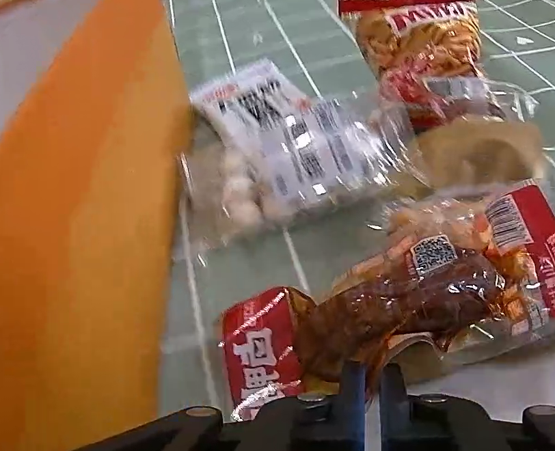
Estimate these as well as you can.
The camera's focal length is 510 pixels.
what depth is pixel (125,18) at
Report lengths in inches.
8.0 in.
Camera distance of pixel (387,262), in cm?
16.5 cm, roughly.
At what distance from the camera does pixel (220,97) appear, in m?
About 0.312 m.
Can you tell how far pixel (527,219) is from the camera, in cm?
Around 15.1 cm.
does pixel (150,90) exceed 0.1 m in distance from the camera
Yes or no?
Yes.
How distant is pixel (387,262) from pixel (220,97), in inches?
Somewhere around 7.4 in.
